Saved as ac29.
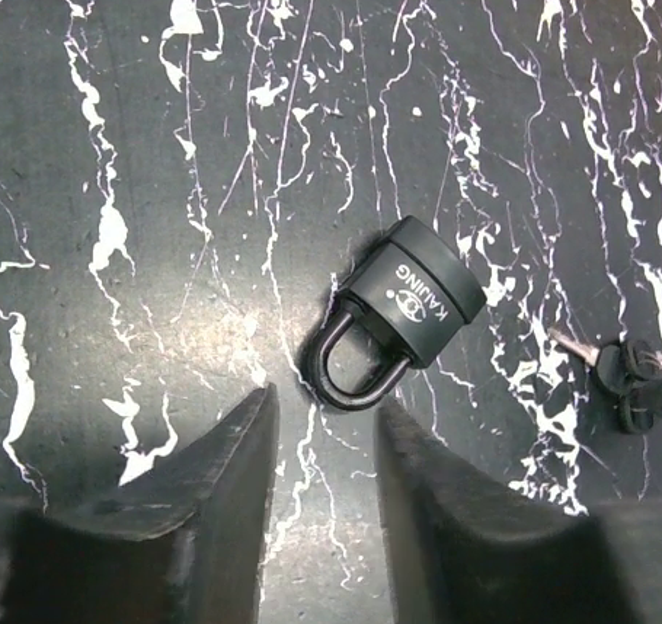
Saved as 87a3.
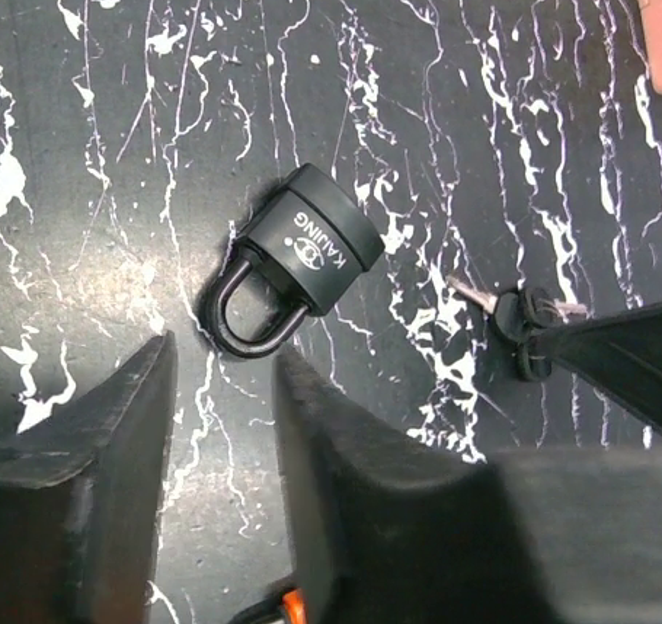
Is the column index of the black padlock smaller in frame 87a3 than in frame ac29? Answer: yes
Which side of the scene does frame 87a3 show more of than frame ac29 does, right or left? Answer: right
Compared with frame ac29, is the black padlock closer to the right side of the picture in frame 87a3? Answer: no
